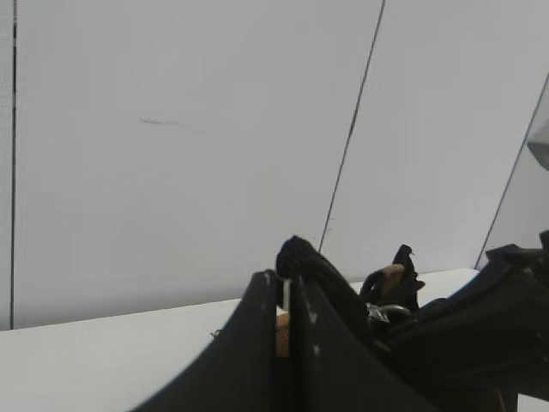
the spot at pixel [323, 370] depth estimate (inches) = 2.9
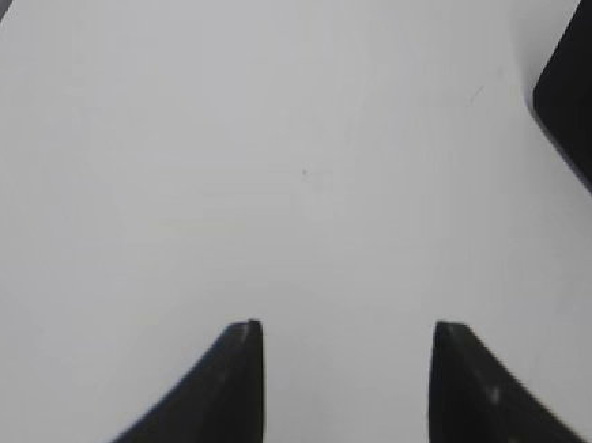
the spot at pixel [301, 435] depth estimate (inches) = 13.7
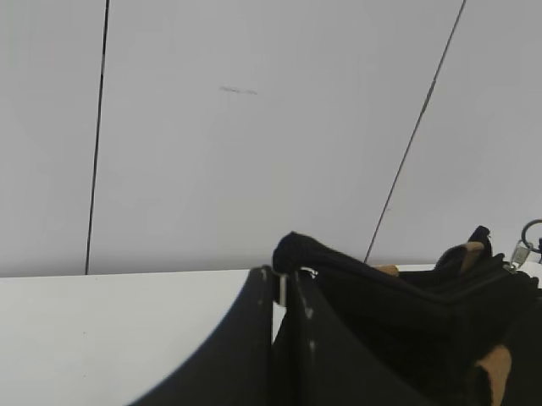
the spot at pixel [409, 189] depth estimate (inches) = 23.0
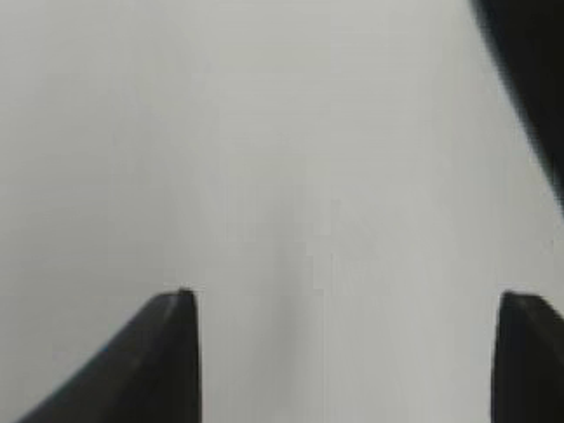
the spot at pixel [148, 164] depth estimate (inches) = 10.7
